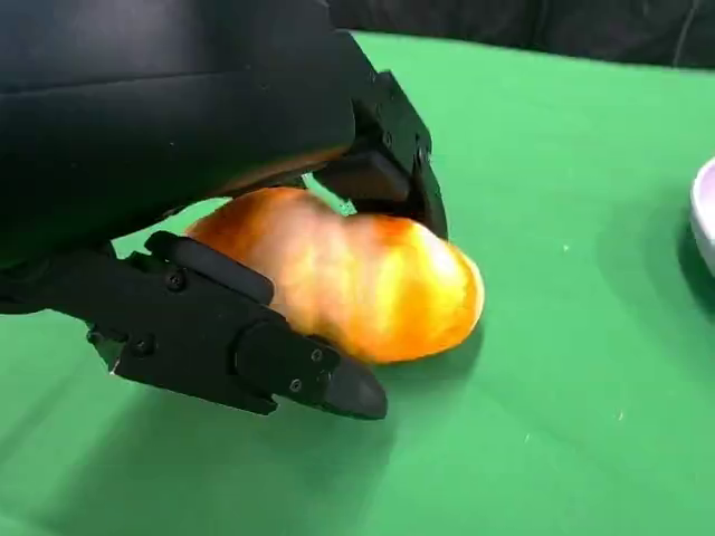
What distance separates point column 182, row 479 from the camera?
Depth: 137 mm.
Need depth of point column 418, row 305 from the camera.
Close to 138 mm.
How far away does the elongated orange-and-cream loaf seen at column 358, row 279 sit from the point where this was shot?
It's 134 mm away.
